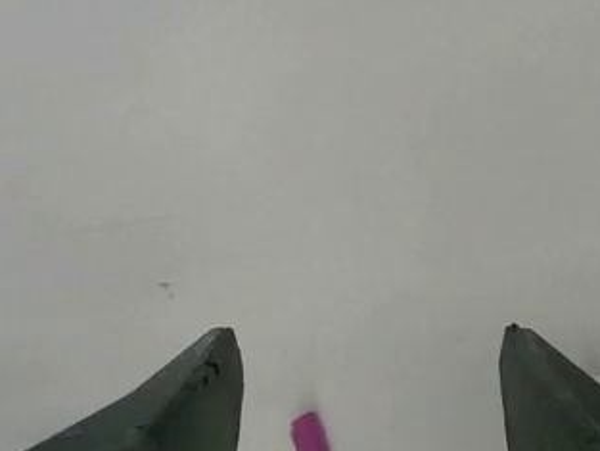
camera depth of the point at <292, 23> (centimeters) ... 41.8
camera depth of the point at <85, 10> (centimeters) ... 48.1
camera depth of the point at <20, 219> (centimeters) ... 46.6
camera depth of the point at <562, 48> (centimeters) ... 35.4
